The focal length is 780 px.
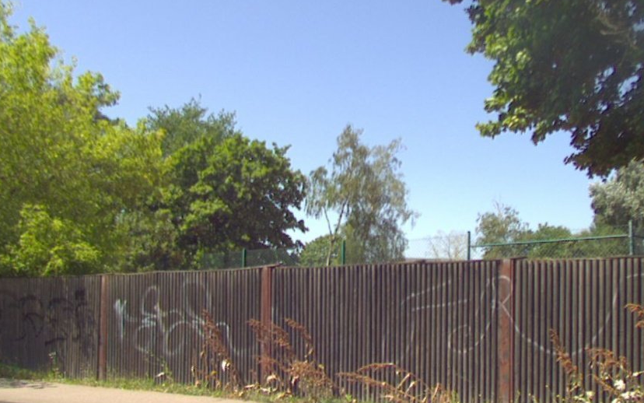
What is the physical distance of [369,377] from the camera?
33.8 ft

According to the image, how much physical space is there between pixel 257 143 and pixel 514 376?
2305 inches

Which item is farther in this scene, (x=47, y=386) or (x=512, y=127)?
(x=512, y=127)

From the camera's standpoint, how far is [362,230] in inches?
3123

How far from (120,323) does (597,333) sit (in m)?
8.59

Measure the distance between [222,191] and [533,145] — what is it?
1904 inches

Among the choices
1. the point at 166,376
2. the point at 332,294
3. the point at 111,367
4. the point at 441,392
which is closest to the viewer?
the point at 441,392

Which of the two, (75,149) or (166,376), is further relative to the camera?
(75,149)

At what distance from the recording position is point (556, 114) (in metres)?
16.1

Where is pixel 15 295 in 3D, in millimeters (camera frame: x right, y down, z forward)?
(-6497, 1921, 16136)

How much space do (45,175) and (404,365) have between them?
30.3ft

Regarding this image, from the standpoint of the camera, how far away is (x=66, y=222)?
16.4 meters

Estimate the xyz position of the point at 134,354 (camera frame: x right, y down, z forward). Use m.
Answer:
(-3.44, 2.72, 13.92)

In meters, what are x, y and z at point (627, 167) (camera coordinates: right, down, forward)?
(6.60, -0.67, 17.20)

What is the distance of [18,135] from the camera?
61.1ft

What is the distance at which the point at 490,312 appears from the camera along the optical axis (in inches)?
401

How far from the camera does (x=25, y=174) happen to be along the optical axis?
1625 cm

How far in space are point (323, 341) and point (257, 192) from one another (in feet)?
193

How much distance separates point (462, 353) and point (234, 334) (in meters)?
4.01

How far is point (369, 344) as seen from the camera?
11158mm

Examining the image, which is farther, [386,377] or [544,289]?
[386,377]

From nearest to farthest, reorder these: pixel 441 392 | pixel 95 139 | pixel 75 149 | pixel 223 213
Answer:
pixel 441 392 < pixel 75 149 < pixel 95 139 < pixel 223 213

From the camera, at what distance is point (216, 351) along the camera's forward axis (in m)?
12.8
